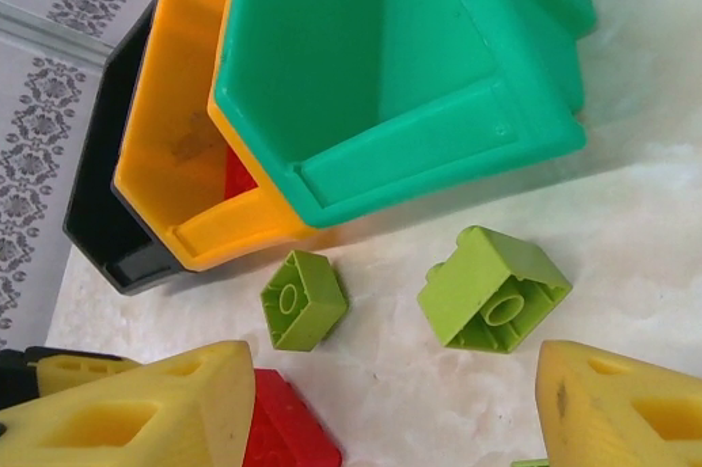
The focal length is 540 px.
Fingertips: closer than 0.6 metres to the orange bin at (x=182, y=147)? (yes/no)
yes
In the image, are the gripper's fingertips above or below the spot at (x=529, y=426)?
above
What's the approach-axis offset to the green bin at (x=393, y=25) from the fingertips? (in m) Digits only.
0.201
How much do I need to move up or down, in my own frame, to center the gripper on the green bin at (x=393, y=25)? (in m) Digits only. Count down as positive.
-0.020
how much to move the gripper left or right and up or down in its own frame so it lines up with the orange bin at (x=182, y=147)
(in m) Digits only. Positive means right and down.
-0.121, 0.052
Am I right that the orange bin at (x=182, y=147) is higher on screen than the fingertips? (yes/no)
yes
